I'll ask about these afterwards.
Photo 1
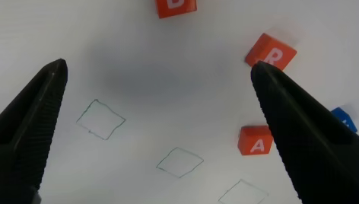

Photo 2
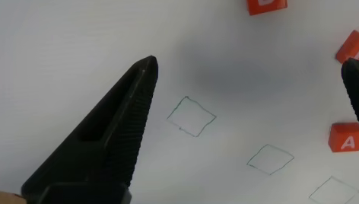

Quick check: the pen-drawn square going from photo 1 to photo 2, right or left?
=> right
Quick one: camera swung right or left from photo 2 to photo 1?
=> right
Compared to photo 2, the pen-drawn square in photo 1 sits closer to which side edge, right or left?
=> left
